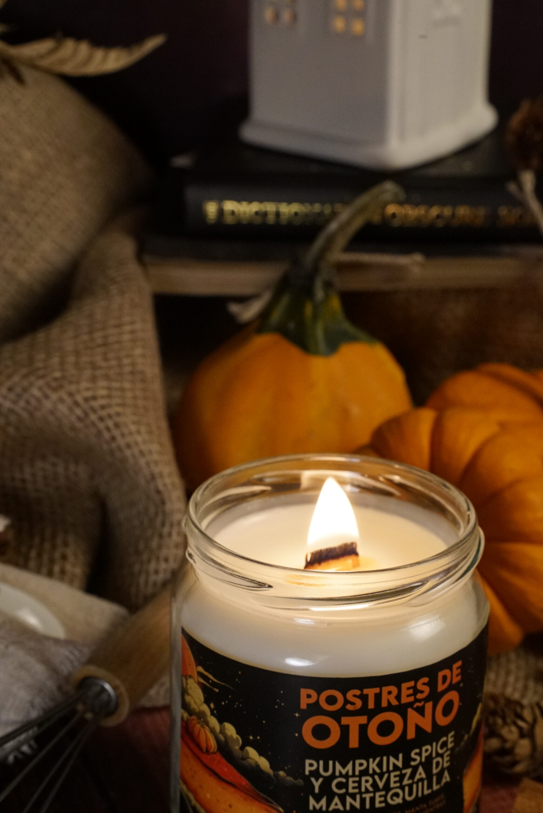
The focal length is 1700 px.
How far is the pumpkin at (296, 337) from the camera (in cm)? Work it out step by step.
Opposite edges: (404, 196), (177, 449)
True size: about 11.2 cm
Apparent size = sqrt((404 - 177)^2 + (449 - 196)^2) = 340 px
Distance from the camera = focal length * true size / apparent size = 1700 * 11.2 / 340 = 56.0 cm
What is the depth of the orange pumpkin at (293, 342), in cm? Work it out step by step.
Opposite edges: (403, 195), (177, 449)
True size: about 11.2 cm
Apparent size = sqrt((403 - 177)^2 + (449 - 195)^2) = 340 px
Distance from the camera = focal length * true size / apparent size = 1700 * 11.2 / 340 = 56.0 cm
